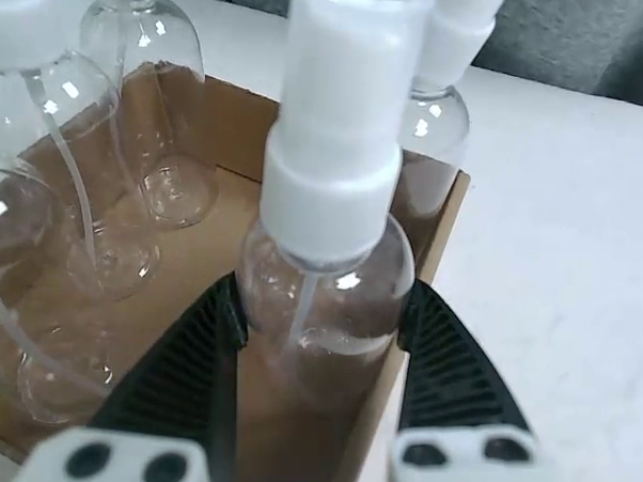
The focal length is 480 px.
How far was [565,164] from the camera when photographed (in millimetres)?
311

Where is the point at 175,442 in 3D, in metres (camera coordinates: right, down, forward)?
(-0.023, 0.032, 0.076)

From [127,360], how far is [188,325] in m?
0.102

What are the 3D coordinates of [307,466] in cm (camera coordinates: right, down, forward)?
(-0.5, 8.4, 18.2)

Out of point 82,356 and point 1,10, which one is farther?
point 82,356

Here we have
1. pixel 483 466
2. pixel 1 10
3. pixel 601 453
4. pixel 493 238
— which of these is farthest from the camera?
pixel 493 238

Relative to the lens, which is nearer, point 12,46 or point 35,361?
point 12,46

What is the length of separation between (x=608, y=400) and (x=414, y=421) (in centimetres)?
16.0

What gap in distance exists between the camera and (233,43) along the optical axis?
0.374 meters

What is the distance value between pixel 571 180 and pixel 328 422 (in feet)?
0.717

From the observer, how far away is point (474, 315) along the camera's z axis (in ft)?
0.735

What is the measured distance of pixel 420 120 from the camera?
15.4 centimetres

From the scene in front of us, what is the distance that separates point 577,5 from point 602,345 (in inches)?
9.16

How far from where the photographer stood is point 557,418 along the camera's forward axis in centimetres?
19.5

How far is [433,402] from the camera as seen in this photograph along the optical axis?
0.090m

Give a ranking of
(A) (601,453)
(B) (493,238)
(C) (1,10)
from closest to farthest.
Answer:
(C) (1,10)
(A) (601,453)
(B) (493,238)

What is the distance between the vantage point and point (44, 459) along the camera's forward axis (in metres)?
0.072

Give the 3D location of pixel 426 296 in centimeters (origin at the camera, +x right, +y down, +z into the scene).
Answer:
(2.8, 1.5, 12.6)

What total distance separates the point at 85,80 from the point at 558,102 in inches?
12.91

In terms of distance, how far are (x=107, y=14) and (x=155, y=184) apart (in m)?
0.077

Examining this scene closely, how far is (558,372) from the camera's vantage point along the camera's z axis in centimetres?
20.9

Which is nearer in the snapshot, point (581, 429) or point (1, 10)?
point (1, 10)

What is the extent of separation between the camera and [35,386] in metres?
0.187
